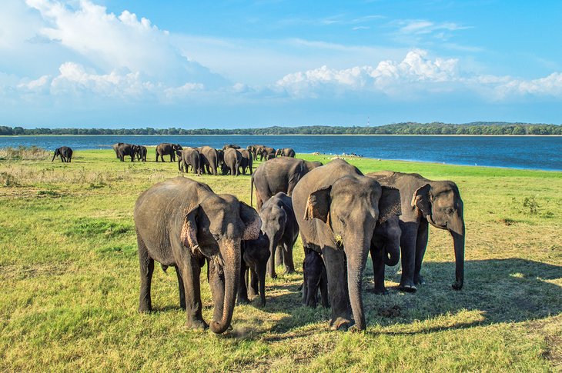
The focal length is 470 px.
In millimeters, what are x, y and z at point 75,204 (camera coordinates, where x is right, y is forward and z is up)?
(-8337, 19031, -751)

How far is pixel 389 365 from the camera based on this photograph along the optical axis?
6047 millimetres

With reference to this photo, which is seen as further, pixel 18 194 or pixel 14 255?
pixel 18 194

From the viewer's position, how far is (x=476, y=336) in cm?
699

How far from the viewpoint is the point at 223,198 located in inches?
260

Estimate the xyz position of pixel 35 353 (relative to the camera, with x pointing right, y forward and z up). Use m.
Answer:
(-3.27, 6.22, -2.22)

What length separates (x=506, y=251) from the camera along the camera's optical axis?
41.5 feet

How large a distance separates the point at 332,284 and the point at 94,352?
3.54 metres

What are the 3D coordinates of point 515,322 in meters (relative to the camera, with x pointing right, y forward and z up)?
(3.81, 7.62, -2.22)

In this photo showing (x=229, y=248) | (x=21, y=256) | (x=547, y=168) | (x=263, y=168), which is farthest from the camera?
(x=547, y=168)

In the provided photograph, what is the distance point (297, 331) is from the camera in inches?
284

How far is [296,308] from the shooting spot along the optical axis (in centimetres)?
815

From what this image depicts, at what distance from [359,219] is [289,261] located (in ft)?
14.7

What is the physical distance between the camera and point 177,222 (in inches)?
279

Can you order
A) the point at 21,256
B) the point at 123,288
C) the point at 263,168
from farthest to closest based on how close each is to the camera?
the point at 263,168 → the point at 21,256 → the point at 123,288

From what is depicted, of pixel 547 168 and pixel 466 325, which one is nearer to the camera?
pixel 466 325

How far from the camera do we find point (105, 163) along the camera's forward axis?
1790 inches

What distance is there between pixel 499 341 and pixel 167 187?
5.75m

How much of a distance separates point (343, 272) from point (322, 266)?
0.92m

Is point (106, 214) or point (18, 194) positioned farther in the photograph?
point (18, 194)

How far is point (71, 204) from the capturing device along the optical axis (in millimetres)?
19156

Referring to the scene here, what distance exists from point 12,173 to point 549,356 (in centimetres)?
2879

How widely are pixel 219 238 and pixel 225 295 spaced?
30.1 inches
